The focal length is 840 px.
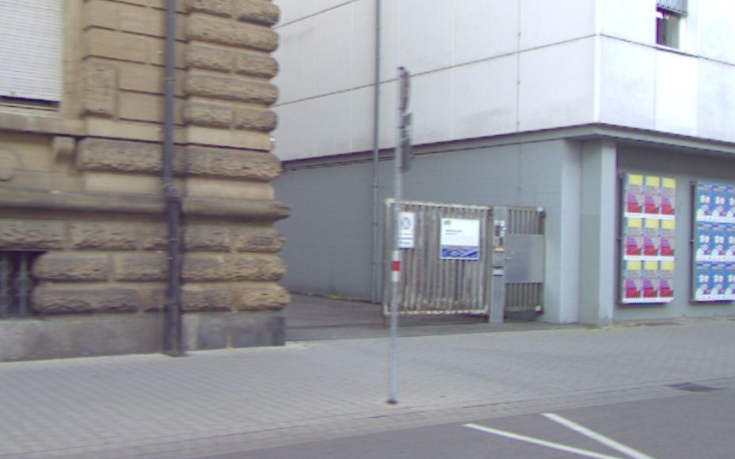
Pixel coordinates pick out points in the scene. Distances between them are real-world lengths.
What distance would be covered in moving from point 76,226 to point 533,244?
10.2m

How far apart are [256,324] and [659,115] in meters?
10.3

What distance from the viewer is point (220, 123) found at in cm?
1141

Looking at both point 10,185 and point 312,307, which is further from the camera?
point 312,307

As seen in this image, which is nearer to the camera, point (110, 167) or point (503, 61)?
point (110, 167)

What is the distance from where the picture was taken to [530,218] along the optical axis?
1763cm

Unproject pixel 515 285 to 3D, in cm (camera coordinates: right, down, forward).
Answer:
(286, 107, 1776)

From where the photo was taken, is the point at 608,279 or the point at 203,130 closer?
the point at 203,130

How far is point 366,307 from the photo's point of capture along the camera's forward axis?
17272 mm

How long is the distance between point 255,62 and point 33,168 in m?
3.43

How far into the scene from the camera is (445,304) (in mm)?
15804

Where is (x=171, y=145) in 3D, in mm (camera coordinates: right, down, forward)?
(-2605, -1076, 10958)

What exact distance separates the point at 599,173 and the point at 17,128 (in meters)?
11.6

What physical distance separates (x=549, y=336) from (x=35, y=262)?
8200mm

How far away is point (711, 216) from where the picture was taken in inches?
816

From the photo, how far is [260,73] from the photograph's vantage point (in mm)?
11827

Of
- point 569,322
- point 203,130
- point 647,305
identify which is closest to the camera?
point 203,130

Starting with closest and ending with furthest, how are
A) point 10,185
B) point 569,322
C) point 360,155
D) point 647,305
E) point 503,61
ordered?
point 10,185
point 569,322
point 503,61
point 647,305
point 360,155

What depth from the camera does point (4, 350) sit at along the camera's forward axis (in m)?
9.37

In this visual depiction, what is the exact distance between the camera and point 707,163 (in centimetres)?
2096

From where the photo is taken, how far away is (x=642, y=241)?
19046 millimetres

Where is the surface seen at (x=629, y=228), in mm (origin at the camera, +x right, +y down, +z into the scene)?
(5247, -20, 18730)

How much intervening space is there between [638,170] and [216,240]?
10800 mm
